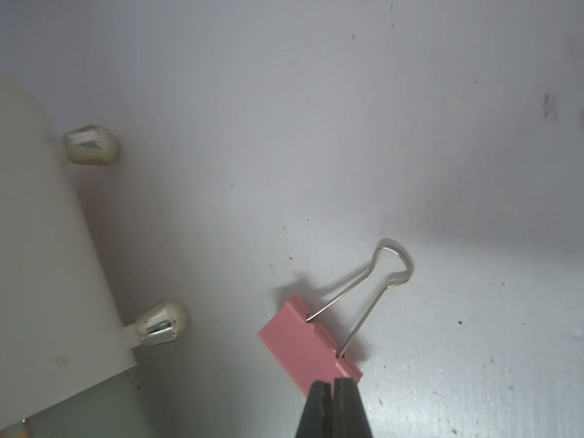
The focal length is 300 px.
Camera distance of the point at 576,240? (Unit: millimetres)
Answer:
110 mm
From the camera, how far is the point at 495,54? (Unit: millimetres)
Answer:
119 mm
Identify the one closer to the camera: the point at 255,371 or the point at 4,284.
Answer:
the point at 4,284
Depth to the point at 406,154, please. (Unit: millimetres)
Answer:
137 mm
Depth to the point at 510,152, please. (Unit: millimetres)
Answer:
118 mm
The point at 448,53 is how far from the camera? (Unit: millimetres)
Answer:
127 mm
